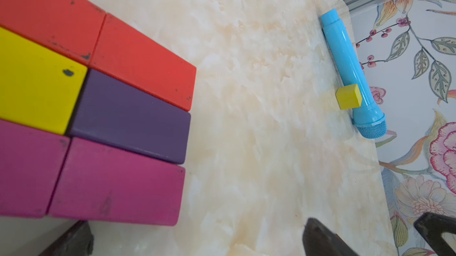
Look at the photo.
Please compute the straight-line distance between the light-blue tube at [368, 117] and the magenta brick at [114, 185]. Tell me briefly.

Estimated: 0.449m.

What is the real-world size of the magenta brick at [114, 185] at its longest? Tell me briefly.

Estimated 0.058m.

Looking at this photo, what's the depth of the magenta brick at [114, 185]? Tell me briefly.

Around 0.095m.

